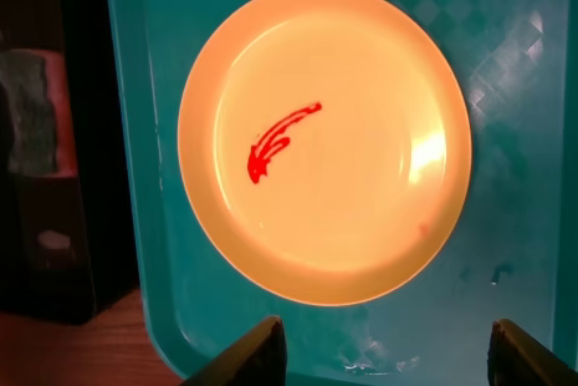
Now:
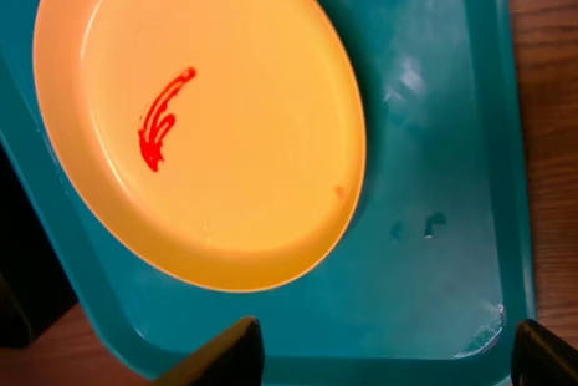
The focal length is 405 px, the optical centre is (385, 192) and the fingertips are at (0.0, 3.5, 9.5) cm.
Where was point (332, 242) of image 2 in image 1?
[409, 275]
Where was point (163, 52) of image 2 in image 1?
[297, 86]
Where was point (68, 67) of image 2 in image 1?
[212, 84]
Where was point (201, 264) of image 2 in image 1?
[273, 272]
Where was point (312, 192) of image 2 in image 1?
[395, 225]
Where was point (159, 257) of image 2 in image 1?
[238, 259]
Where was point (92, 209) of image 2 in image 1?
[192, 206]
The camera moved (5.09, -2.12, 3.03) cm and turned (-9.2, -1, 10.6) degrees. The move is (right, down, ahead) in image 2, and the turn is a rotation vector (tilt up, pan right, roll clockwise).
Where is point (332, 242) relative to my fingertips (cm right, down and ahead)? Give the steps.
Same point in image 1: (409, 275)
Lens distortion: small
With the camera's turn undone = (409, 275) rotated by (9.2, 1, -10.6) degrees = (424, 203)
Shift in x = 424 − 332 = 92 px
Pixels from centre = 424 − 385 = 39 px
Depth = (focal length × move right − pixels from centre × move ahead) / shift = (405 × 5.09 − 39 × 3.03) / 92 = (2061.45 − 118.17) / 92 = 1943.28 / 92 = 21.1 cm
Right of the camera = (x − centre x) × depth / focal length = (332 − 385) × 21.1 / 405 = -2.8 cm
Down from the camera = (y − centre y) × depth / focal length = (242 − 192) × 21.1 / 405 = 2.6 cm
Offset = (right, down, depth) − fingertips = (-2.8, 2.6, 21.1) − (0.0, 3.5, 9.5) = (-2.8, -0.9, 11.6) cm
If I closed now, would that point be between the fingertips? no
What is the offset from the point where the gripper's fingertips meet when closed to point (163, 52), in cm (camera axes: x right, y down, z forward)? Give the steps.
Same point in image 1: (297, 86)
Lens distortion: small
With the camera's turn undone = (297, 86) rotated by (9.2, 1, -10.6) degrees = (275, 33)
Shift in x = 275 − 163 = 112 px
Pixels from centre = 275 − 385 = -110 px
Depth = (focal length × move right − pixels from centre × move ahead) / shift = (405 × 5.09 − (-110) × 3.03) / 112 = (2061.45 − (-333.3)) / 112 = 2394.75 / 112 = 21.4 cm
Right of the camera = (x − centre x) × depth / focal length = (163 − 385) × 21.4 / 405 = -11.7 cm
Down from the camera = (y − centre y) × depth / focal length = (52 − 192) × 21.4 / 405 = -7.4 cm
Offset = (right, down, depth) − fingertips = (-11.7, -7.4, 21.4) − (0.0, 3.5, 9.5) = (-11.7, -10.9, 11.9) cm
If I closed now, would that point be between the fingertips? no
